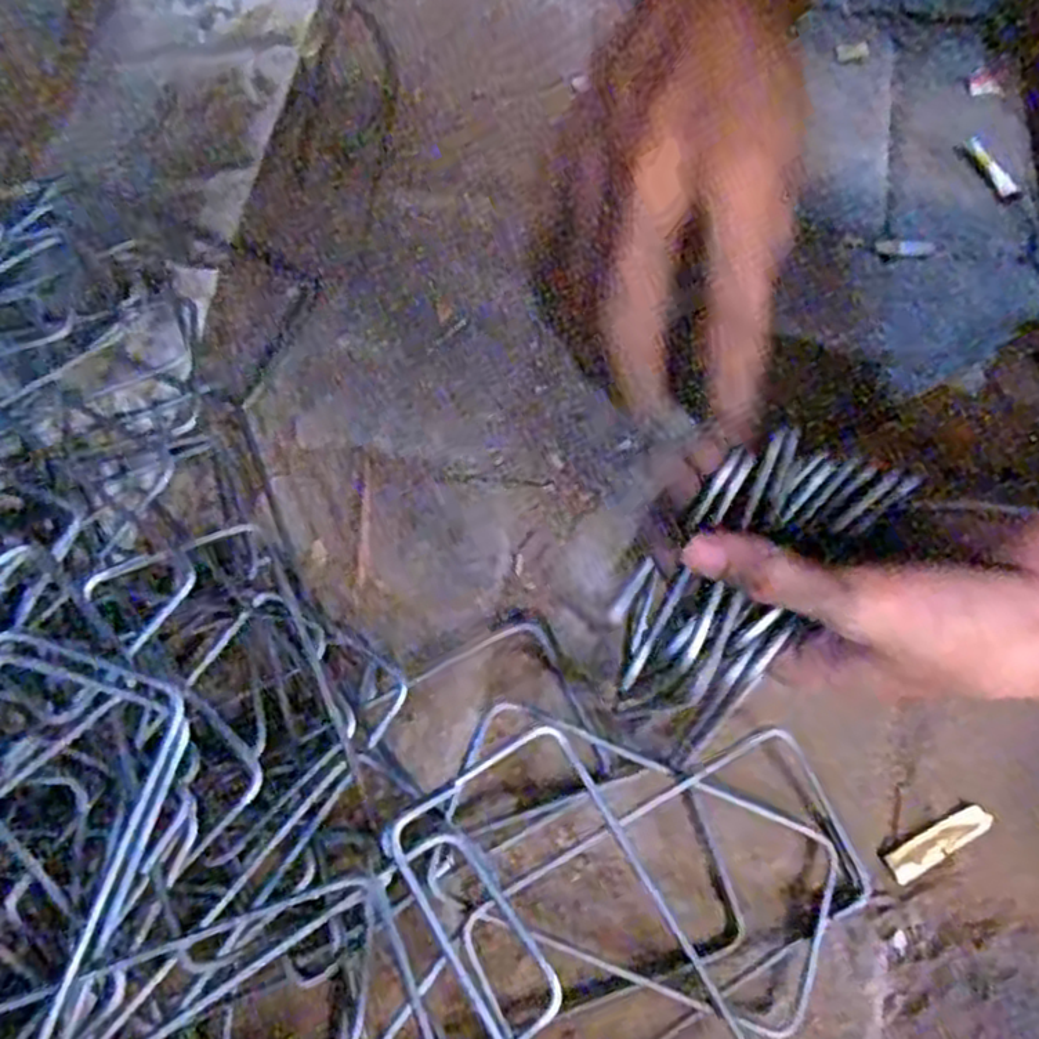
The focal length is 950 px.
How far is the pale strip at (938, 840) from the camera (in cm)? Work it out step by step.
Endpoints: (890, 873), (984, 810)
Actual size ≈ 6.0 cm
Apparent size = sqrt((984 - 890)^2 + (873 - 810)^2) = 113 px
Distance = focal length * actual size / apparent size = 950 * 6.0 / 113 = 50.4 cm
